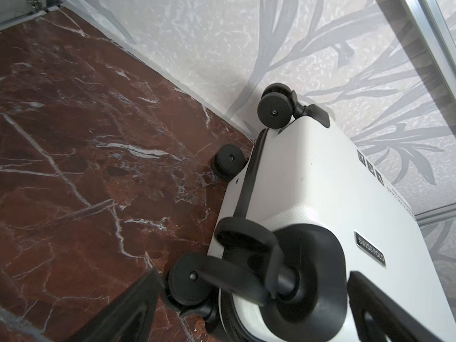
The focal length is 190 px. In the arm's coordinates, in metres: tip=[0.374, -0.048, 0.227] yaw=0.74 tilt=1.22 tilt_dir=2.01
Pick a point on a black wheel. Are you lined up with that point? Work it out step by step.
Black wheel: pixel (276, 270)
Spot straight below the gripper: (136, 312)
Error right in the image ~ 0.045 m
Error up in the image ~ 0.017 m
Image right, in the arm's axes = (cos(yaw), sin(yaw)) = (cos(0.74), sin(0.74)) = (0.738, 0.674)
Image up, in the arm's axes = (-sin(yaw), cos(yaw)) = (-0.674, 0.738)
Move = error right * image right + error up * image up = 0.045 * (0.738, 0.674) + 0.017 * (-0.674, 0.738) = (0.022, 0.043) m
Target = tip + move = (0.374, -0.048) + (0.022, 0.043) = (0.396, -0.005) m
Distance to move = sqrt(0.022**2 + 0.043**2) = 0.048 m
Lined up (within 0.02 m)? 0.048 >= 0.02, so no
